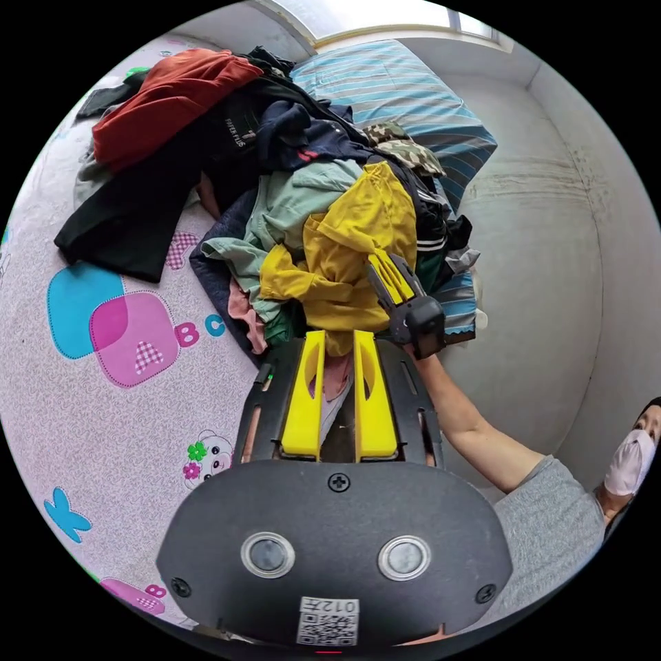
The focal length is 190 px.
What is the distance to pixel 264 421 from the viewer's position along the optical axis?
0.069 m

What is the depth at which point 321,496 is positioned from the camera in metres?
0.043

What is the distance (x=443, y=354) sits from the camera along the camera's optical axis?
4.403 feet

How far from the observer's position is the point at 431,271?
1.610 feet

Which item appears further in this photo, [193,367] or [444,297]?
[444,297]

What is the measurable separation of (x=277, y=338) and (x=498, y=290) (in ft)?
5.177

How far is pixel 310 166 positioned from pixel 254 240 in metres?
0.198

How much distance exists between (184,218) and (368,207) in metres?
0.348

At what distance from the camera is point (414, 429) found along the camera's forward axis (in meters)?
0.066

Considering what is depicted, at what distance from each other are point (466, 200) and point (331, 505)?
172.5cm

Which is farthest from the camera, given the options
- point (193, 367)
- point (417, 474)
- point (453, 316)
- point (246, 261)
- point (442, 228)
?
point (453, 316)

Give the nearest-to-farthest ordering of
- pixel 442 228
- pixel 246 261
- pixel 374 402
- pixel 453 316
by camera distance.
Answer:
pixel 374 402 < pixel 246 261 < pixel 442 228 < pixel 453 316

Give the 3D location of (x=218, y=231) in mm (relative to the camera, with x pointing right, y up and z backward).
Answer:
(-206, 185, -281)

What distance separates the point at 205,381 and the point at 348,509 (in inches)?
11.98

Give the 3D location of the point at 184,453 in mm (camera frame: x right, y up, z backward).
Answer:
(-214, -169, -196)

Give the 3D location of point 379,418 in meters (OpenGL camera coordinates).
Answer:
(0.018, -0.033, -0.072)

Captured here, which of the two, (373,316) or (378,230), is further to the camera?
(373,316)

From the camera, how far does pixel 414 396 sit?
7.9cm

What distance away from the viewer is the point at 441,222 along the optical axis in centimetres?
41.6

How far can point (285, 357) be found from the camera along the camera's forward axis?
9.8cm

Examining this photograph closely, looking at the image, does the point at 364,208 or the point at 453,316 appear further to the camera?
the point at 453,316

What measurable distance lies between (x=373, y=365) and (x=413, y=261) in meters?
0.400

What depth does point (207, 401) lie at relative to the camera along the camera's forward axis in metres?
0.256
